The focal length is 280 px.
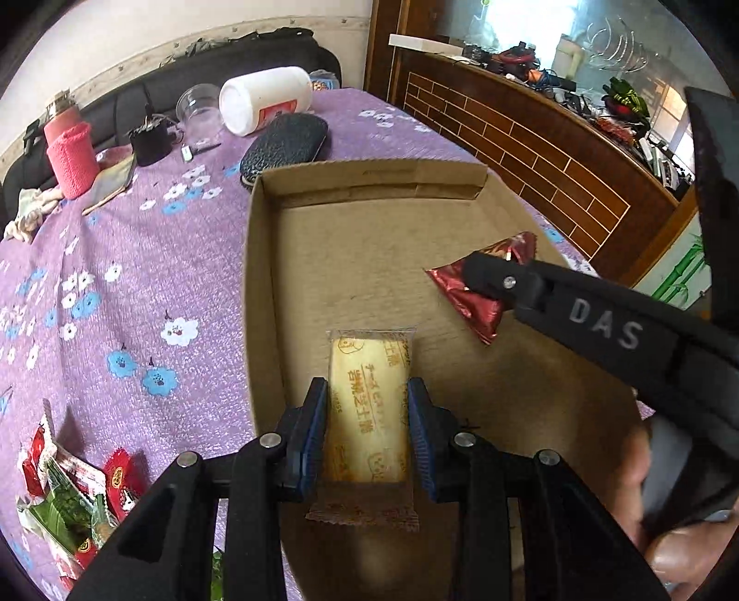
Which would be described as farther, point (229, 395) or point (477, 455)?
point (229, 395)

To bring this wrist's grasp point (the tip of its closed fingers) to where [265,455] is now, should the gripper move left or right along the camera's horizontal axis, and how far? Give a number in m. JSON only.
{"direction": "left", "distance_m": 0.029}

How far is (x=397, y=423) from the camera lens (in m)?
0.110

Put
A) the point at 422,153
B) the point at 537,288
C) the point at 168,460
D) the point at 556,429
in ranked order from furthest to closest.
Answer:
the point at 422,153
the point at 556,429
the point at 168,460
the point at 537,288

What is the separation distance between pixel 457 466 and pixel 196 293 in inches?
7.08

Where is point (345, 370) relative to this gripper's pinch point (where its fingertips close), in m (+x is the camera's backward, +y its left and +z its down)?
(0.010, 0.009, -0.010)

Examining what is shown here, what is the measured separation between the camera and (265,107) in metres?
0.264

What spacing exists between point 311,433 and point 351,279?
0.116m

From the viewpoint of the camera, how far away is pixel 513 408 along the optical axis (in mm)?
145

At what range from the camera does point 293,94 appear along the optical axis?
0.279 metres

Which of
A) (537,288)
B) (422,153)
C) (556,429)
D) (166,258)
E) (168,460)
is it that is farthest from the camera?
(422,153)

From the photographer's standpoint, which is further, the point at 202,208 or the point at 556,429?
the point at 202,208

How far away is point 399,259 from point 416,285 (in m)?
0.025

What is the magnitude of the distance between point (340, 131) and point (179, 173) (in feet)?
0.662

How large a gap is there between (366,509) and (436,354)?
95 millimetres

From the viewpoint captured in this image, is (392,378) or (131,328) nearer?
(392,378)

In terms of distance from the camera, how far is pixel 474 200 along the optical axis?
253 millimetres

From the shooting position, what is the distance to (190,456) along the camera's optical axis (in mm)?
65

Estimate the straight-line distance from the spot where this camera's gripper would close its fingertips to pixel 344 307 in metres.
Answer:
0.057

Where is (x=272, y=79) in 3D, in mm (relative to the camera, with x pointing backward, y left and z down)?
(-252, 119, -290)

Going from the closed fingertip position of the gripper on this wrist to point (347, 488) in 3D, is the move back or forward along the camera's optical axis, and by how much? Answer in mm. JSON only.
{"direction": "back", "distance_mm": 34}

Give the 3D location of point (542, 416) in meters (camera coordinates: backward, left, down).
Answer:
(-0.144, -0.109, 0.065)

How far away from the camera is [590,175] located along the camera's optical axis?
19.91 inches

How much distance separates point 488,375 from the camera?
155 mm

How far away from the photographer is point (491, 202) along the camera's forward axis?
23.5cm

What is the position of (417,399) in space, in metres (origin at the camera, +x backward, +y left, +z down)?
(-0.102, -0.019, 0.033)

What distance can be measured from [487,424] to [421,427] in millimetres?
76
